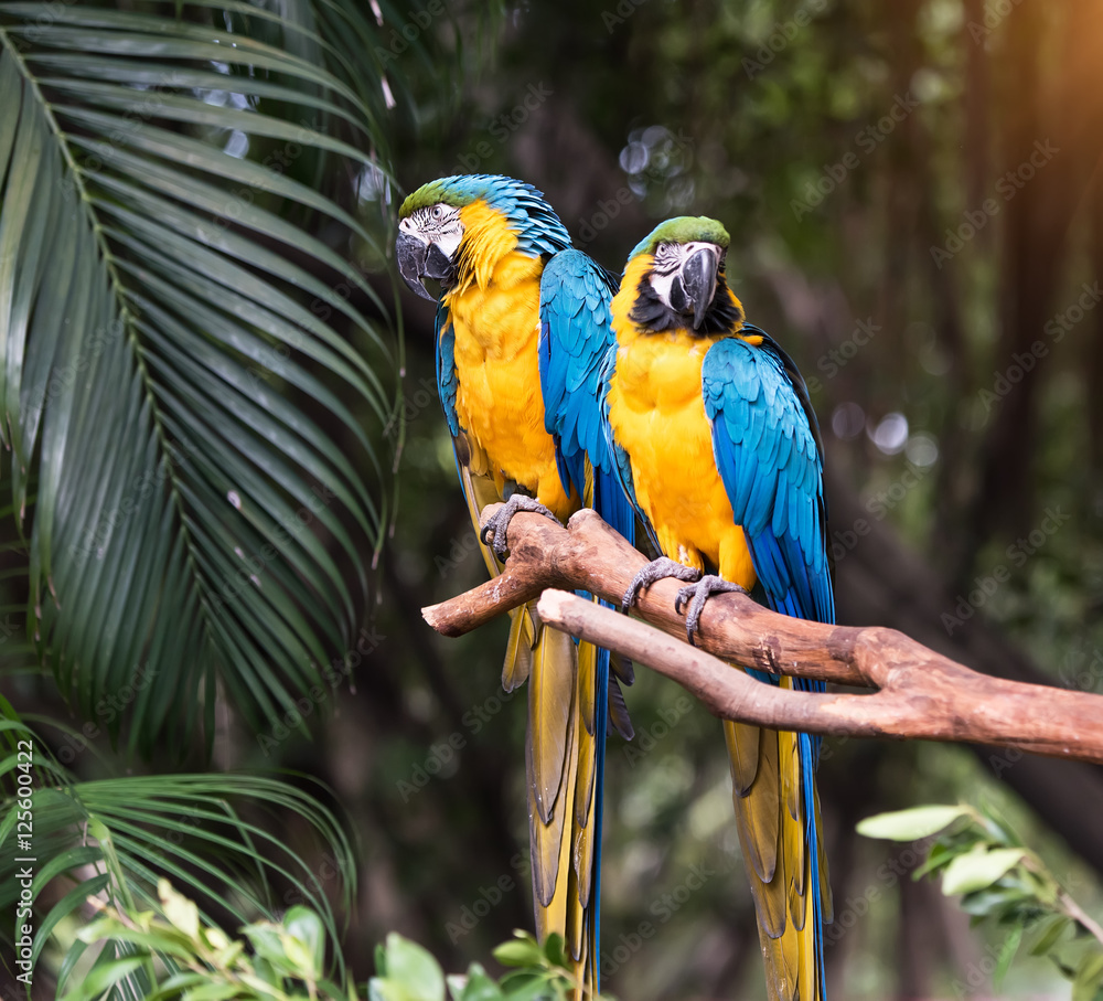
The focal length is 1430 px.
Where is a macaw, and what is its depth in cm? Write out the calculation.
Pixel: (528, 467)
Edge pixels: (484, 174), (595, 991)
Span in the image = √((595 − 484)² + (991 − 174)²) = 825 px
True span ≈ 76.0 cm
Distance from the camera = focal length × true span ÷ span in the image = 1430 × 76.0 ÷ 825 = 131.7 cm
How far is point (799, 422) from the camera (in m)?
1.225
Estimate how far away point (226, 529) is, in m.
1.345
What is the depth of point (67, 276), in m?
1.263
